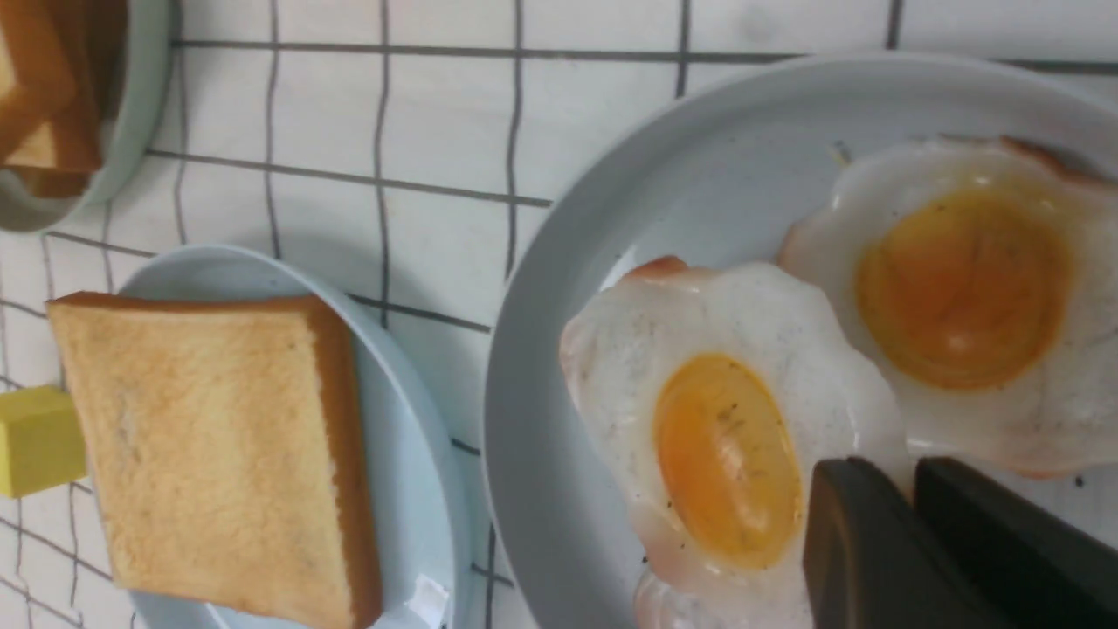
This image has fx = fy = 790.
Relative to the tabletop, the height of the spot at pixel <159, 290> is 17 mm.
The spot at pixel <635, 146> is 18 mm above the tabletop.
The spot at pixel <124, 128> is 24 mm above the tabletop.
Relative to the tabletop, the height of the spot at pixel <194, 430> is 28 mm.
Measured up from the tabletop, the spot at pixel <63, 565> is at 0 mm.
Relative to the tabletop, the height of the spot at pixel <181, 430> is 28 mm.
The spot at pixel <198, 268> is 16 mm above the tabletop.
